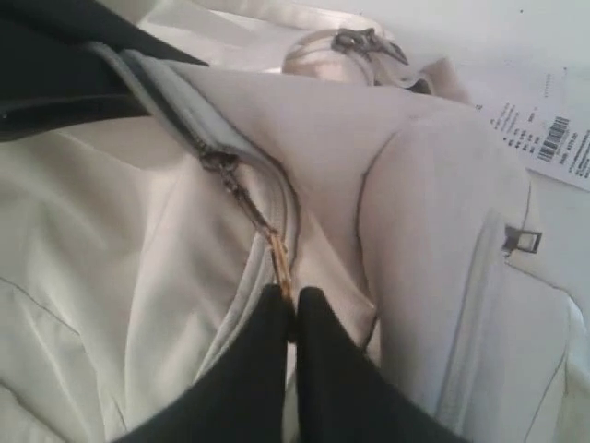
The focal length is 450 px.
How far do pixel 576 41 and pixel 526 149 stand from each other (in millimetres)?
80

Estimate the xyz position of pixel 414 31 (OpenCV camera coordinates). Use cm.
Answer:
(9.0, -12.8, 34.4)

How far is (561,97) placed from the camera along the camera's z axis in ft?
0.962

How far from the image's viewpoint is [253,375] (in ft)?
0.251

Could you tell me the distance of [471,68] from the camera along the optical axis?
0.319 metres

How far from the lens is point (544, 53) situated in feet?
0.996

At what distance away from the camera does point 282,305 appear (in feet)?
0.342

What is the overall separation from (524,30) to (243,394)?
0.327 meters

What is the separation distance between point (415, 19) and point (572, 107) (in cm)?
12.8

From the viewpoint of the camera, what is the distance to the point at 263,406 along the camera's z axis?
2.64 inches

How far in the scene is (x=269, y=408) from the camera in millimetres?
67

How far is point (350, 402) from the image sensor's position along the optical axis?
0.227ft

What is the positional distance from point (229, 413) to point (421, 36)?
0.332m

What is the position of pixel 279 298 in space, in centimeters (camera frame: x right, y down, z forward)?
(-0.3, 2.3, 10.8)

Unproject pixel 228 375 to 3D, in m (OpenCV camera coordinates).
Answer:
(-0.011, 0.029, 0.076)

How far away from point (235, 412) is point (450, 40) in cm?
32.7

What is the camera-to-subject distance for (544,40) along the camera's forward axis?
306mm
